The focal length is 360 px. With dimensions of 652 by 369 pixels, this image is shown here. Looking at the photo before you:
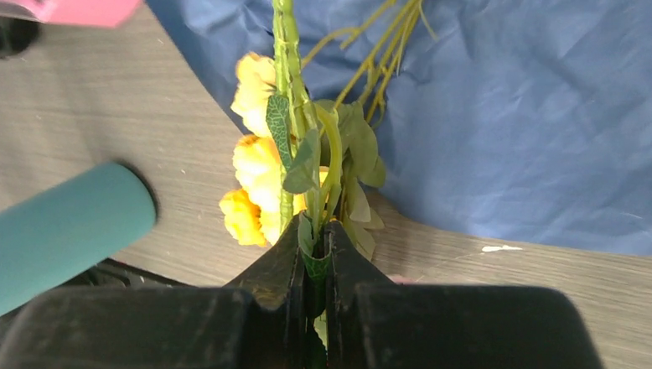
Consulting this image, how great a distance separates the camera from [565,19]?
18.6cm

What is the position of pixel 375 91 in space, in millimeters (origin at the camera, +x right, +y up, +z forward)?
(34, 64, 250)

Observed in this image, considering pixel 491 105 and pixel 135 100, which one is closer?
pixel 491 105

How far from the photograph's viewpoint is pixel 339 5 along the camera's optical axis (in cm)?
23.9

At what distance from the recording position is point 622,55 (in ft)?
0.595

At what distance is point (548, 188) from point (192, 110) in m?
0.300

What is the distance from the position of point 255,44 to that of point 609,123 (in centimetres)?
23.7

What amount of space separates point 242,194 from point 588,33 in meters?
0.274

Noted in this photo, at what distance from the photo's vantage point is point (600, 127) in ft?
0.656

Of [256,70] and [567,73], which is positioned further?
[256,70]

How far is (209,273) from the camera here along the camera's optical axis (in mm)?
453

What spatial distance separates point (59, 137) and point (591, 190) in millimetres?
559

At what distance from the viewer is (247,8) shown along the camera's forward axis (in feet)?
0.865

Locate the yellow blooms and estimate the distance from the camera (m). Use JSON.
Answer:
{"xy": [256, 167], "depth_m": 0.272}

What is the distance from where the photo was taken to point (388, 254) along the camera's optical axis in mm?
322

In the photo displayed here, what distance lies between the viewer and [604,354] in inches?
10.99

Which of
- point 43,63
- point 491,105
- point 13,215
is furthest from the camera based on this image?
point 43,63

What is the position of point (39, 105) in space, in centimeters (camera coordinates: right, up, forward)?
(-35.7, 9.9, 44.5)
